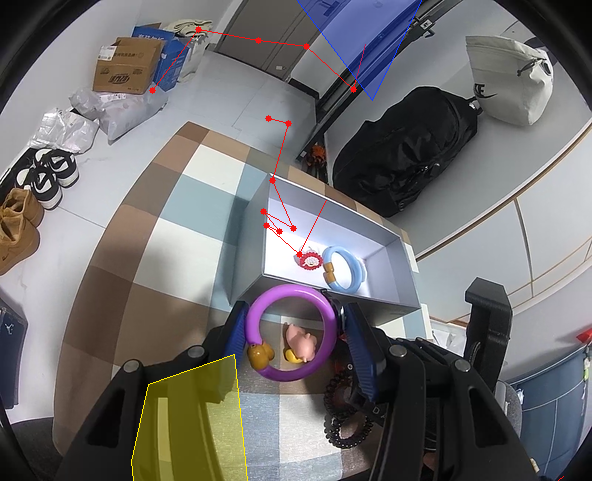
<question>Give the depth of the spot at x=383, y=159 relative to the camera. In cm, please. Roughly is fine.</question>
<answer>49</answer>
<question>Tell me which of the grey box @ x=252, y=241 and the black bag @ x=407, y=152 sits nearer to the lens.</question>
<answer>grey box</answer>
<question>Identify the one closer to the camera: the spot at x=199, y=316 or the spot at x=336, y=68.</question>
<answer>spot at x=199, y=316</answer>
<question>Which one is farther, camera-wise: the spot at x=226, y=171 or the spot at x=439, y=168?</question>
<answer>spot at x=439, y=168</answer>
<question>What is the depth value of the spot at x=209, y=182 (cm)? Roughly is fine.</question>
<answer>22</answer>
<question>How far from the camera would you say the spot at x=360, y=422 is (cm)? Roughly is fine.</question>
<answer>17</answer>
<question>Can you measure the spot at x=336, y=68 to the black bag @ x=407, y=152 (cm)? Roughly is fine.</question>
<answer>203</answer>
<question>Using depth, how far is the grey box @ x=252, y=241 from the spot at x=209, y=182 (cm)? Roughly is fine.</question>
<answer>10</answer>
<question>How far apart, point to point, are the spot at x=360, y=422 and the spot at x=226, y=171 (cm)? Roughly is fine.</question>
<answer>31</answer>
